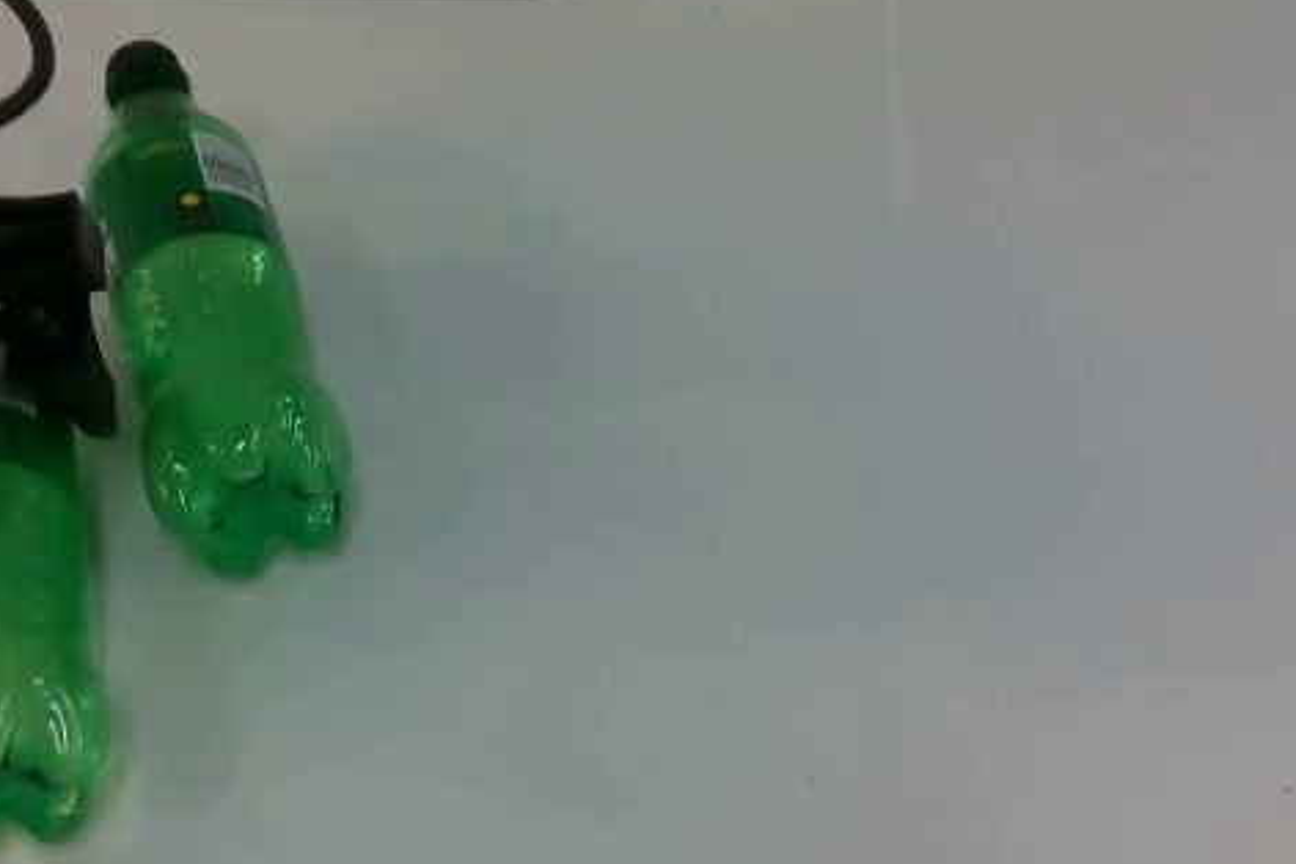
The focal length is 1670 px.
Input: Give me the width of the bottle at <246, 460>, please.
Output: 56mm
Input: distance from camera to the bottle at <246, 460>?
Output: 480mm
